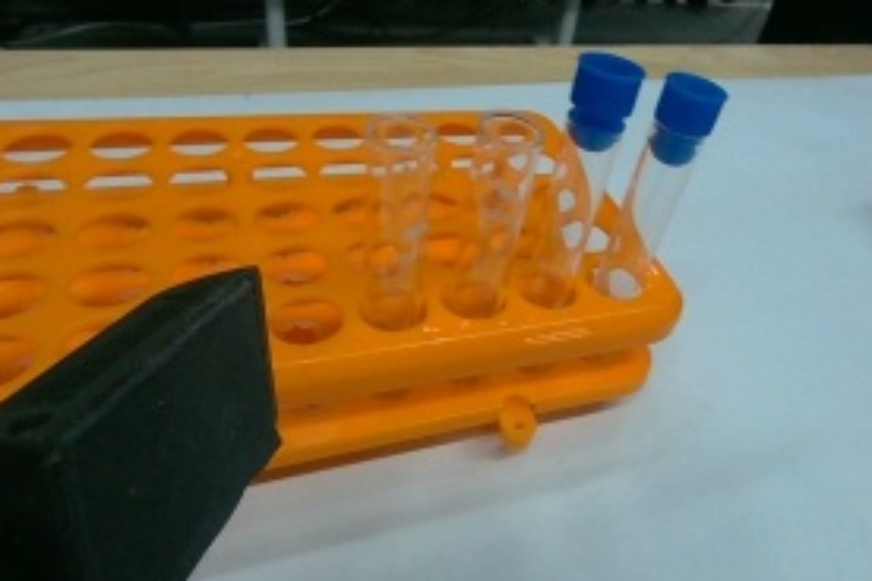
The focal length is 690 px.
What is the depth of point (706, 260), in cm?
31.1
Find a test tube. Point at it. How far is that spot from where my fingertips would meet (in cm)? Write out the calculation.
Where the fingertips would meet: at (602, 315), depth ≈ 11.4 cm
Test tube: at (693, 99), depth ≈ 16.7 cm
Ahead = object depth - fingertip depth = 16.7 - 11.4 = 5.3 cm
Right of the fingertips ≈ 2.7 cm
Down from the fingertips ≈ -4.9 cm
Total distance = √(ahead² + right² + down²) = √(5.3² + 2.7² + (-4.9)²) = 7.7 cm
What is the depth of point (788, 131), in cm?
43.3
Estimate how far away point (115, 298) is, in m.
0.174
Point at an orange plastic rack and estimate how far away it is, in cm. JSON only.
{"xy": [48, 216], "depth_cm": 18.9}
